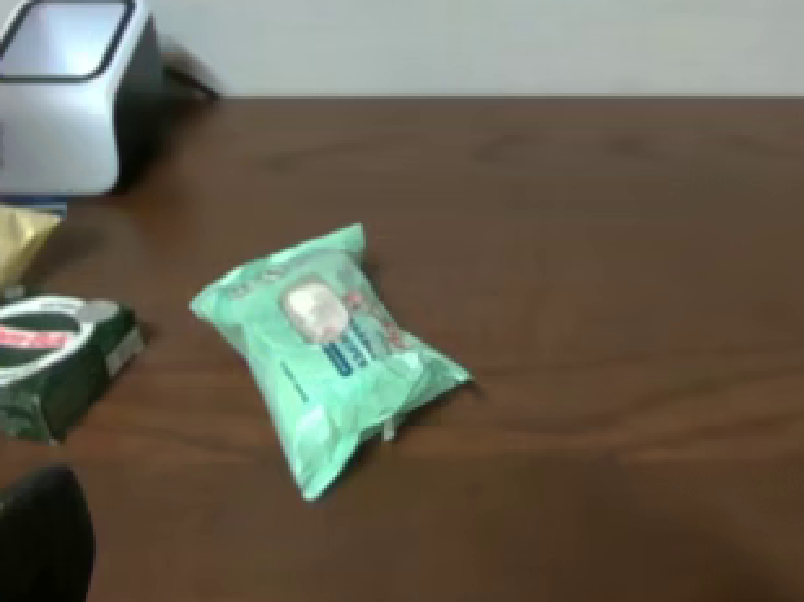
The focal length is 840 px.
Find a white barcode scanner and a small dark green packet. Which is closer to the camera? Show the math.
White barcode scanner: pixel (68, 110), depth ~ 45.9 cm
Small dark green packet: pixel (16, 374), depth ~ 31.8 cm
Depths: 31.8 < 45.9
Answer: small dark green packet
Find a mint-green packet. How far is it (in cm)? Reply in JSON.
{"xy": [343, 369], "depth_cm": 31.4}
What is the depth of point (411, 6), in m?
0.58
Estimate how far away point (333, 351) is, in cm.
32.0
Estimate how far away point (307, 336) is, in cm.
32.6
